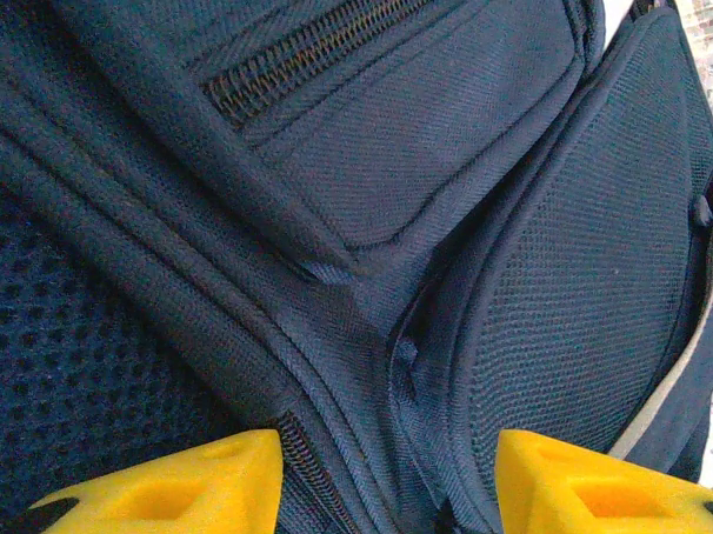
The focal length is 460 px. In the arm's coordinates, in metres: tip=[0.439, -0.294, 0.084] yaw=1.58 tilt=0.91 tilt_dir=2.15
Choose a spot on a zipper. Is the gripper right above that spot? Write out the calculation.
Zipper: at (299, 453)
Where the gripper would land: (337, 436)
Error right in the image ≈ -0.009 m
Error up in the image ≈ -0.002 m
Image right, in the arm's axes = (cos(yaw), sin(yaw)) = (cos(1.58), sin(1.58)) = (-0.009, 1.000)
Image up, in the arm's axes = (-sin(yaw), cos(yaw)) = (-1.000, -0.009)
Move = error right × image right + error up × image up = -0.009 × (-0.009, 1.000) + (-0.002) × (-1.000, -0.009) = (0.002, -0.009) m
Target = tip + move = (0.439, -0.294) + (0.002, -0.009) = (0.441, -0.303) m
Distance to move = √(0.002² + (-0.009)²) = 0.009 m
Lined up (within 0.02 m)? 0.009 < 0.02, so yes
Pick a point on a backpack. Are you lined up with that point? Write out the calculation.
Backpack: at (435, 282)
Where the gripper would land: (337, 436)
Error right in the image ≈ 0.041 m
Error up in the image ≈ 0.034 m
Image right, in the arm's axes = (cos(yaw), sin(yaw)) = (cos(1.58), sin(1.58)) = (-0.009, 1.000)
Image up, in the arm's axes = (-sin(yaw), cos(yaw)) = (-1.000, -0.009)
Move = error right × image right + error up × image up = 0.041 × (-0.009, 1.000) + 0.034 × (-1.000, -0.009) = (-0.034, 0.041) m
Target = tip + move = (0.439, -0.294) + (-0.034, 0.041) = (0.405, -0.253) m
Distance to move = √((-0.034)² + 0.041²) = 0.053 m
Lined up (within 0.02 m)? 0.053 ≥ 0.02, so no
